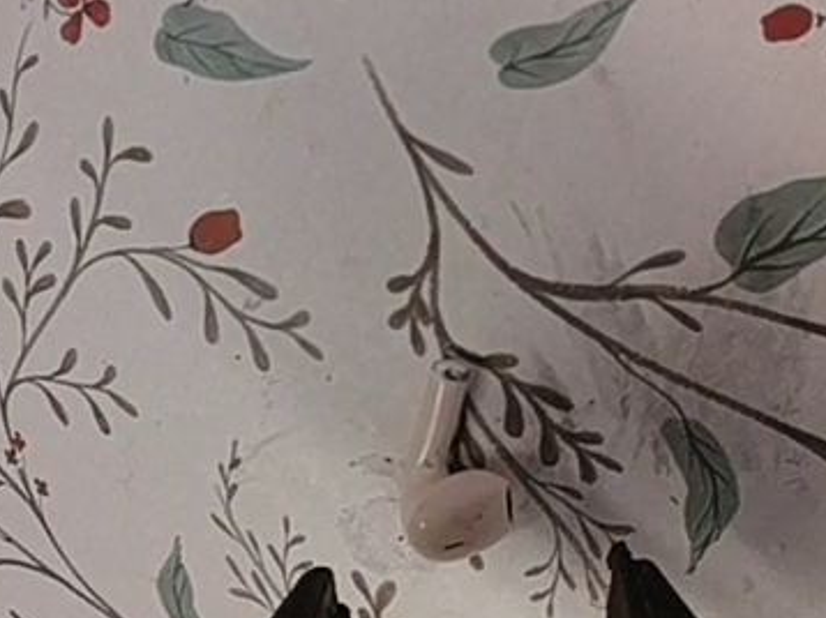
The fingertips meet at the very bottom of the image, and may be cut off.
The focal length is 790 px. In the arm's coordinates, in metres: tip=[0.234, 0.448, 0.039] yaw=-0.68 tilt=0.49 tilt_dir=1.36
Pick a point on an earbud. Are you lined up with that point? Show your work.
Earbud: pixel (455, 513)
Going straight down, the gripper lands at: (517, 518)
Offset right in the image ~ -0.010 m
Offset up in the image ~ 0.002 m
Image right, in the arm's axes = (cos(yaw), sin(yaw)) = (cos(-0.68), sin(-0.68)) = (0.778, -0.629)
Image up, in the arm's axes = (-sin(yaw), cos(yaw)) = (0.629, 0.778)
Move = offset right * image right + offset up * image up = -0.010 * (0.778, -0.629) + 0.002 * (0.629, 0.778) = (-0.007, 0.008) m
New position = tip + move = (0.234, 0.448) + (-0.007, 0.008) = (0.227, 0.456) m
Distance to move = sqrt((-0.007)**2 + 0.008**2) = 0.011 m
Lined up (within 0.02 m)? 0.011 < 0.02, so yes
